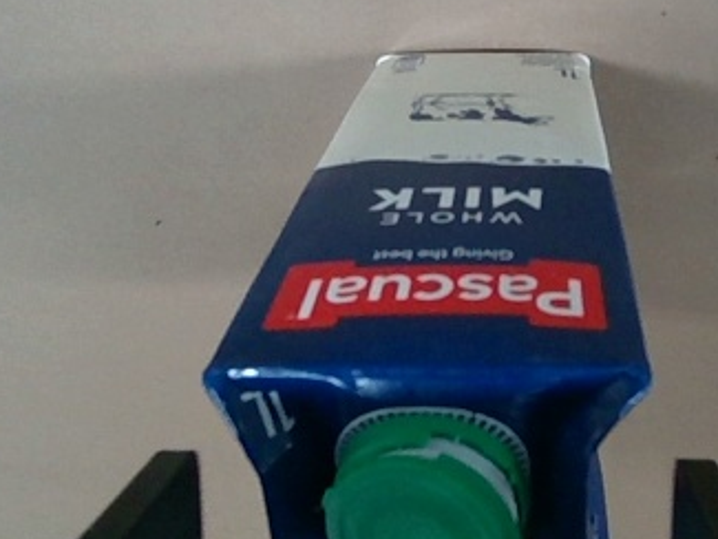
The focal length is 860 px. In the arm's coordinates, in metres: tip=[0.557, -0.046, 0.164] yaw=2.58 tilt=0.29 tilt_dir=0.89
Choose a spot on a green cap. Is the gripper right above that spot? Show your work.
Green cap: pixel (434, 533)
Going straight down, the gripper lands at: (437, 509)
Gap right in the picture: about 0.004 m
Gap up in the picture: about 0.027 m, after correcting for the viewing angle (in raw pixels, the point is below the landing spot)
Picture right, in the arm's axes = (cos(yaw), sin(yaw)) = (cos(2.58), sin(2.58)) = (-0.846, 0.533)
Picture up, in the arm's axes = (-sin(yaw), cos(yaw)) = (-0.533, -0.846)
Move = gap right * picture right + gap up * picture up = 0.004 * (-0.846, 0.533) + 0.027 * (-0.533, -0.846) = (-0.018, -0.021) m
Goal = tip + move = (0.557, -0.046) + (-0.018, -0.021) = (0.539, -0.067) m
Length of the move = sqrt((-0.018)^2 + (-0.021)^2) = 0.028 m
Lined up (within 0.02 m)? 0.028 >= 0.02, so no
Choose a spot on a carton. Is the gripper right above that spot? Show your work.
Carton: pixel (438, 286)
Going straight down, the gripper lands at: (437, 509)
Gap right in the picture: about 0.003 m
Gap up in the picture: about 0.048 m
Picture right, in the arm's axes = (cos(yaw), sin(yaw)) = (cos(2.58), sin(2.58)) = (-0.846, 0.533)
Picture up, in the arm's axes = (-sin(yaw), cos(yaw)) = (-0.533, -0.846)
Move = gap right * picture right + gap up * picture up = 0.003 * (-0.846, 0.533) + 0.048 * (-0.533, -0.846) = (-0.028, -0.039) m
Goal = tip + move = (0.557, -0.046) + (-0.028, -0.039) = (0.529, -0.085) m
Length of the move = sqrt((-0.028)^2 + (-0.039)^2) = 0.048 m
Lined up (within 0.02 m)? 0.048 >= 0.02, so no
